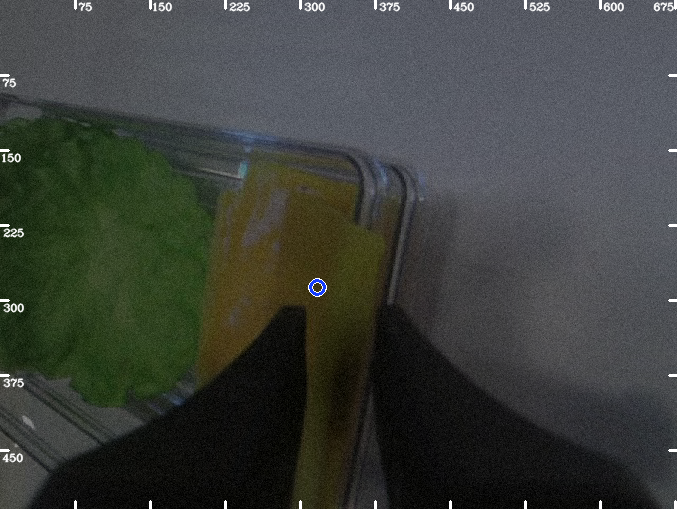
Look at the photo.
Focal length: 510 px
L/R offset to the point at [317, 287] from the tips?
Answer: It's 0.6 cm left.
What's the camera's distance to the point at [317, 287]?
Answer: Maybe 13.4 cm.
